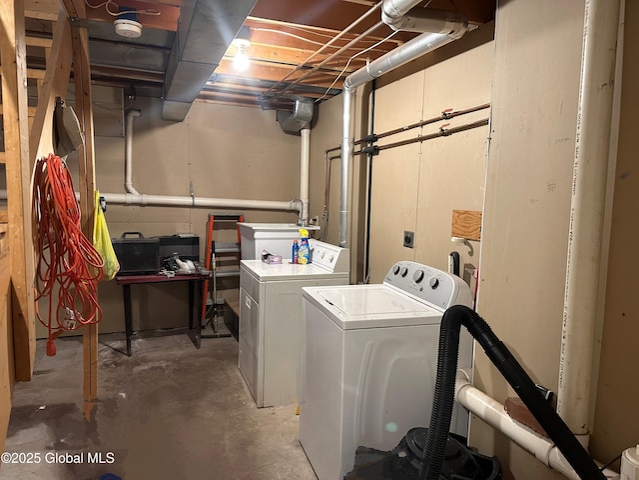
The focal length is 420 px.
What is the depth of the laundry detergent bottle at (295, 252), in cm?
321.3
